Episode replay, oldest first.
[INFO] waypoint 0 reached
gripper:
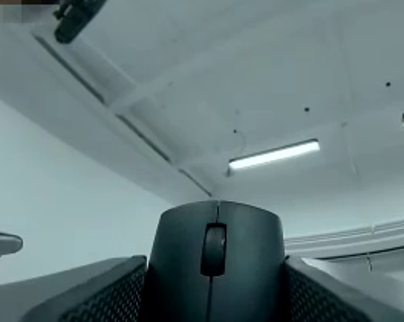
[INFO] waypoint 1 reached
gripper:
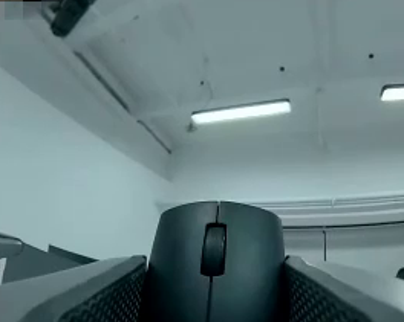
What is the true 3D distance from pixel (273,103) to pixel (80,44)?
7.8 ft

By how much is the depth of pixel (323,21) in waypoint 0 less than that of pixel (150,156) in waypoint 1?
7.0 ft

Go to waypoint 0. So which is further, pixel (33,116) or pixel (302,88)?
pixel (302,88)

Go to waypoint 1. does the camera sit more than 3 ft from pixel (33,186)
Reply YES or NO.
YES

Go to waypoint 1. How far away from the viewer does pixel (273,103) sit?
7.7 ft

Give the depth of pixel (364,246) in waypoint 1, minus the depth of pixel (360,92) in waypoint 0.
1.8 ft

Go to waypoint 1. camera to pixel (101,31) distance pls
7.4 ft

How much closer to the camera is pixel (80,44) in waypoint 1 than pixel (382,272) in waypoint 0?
1.2 ft

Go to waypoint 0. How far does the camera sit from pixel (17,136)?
6.5 ft

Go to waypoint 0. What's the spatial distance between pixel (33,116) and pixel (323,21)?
10.4 ft

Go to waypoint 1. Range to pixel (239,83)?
9.6 ft

